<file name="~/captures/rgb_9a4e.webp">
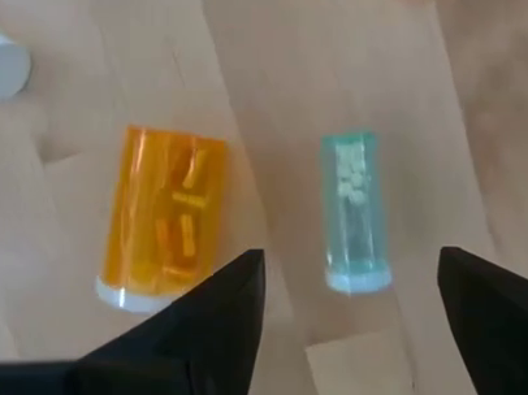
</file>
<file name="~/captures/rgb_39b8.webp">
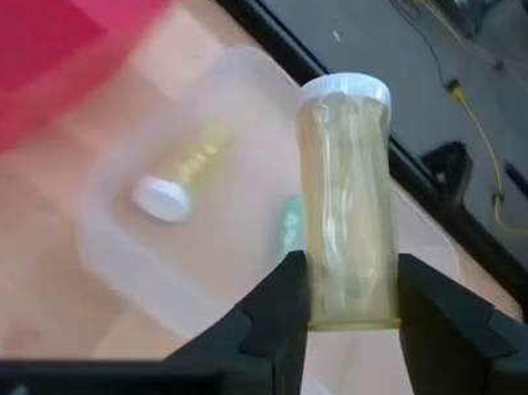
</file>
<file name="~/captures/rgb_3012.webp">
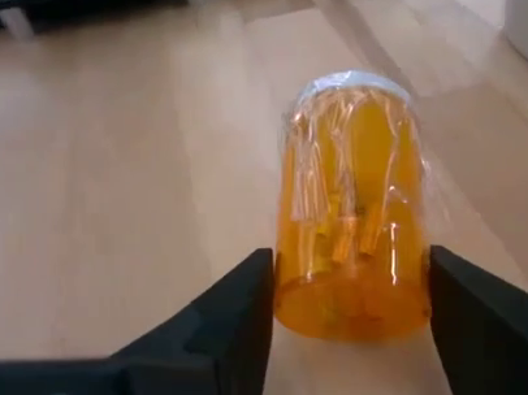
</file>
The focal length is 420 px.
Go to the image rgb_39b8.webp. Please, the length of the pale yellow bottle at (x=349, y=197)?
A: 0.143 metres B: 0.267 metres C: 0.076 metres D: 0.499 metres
C: 0.076 metres
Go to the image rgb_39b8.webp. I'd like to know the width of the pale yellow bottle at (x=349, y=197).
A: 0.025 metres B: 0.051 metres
A: 0.025 metres
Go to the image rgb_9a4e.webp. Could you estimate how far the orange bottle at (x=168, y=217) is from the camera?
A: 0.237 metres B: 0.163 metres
B: 0.163 metres
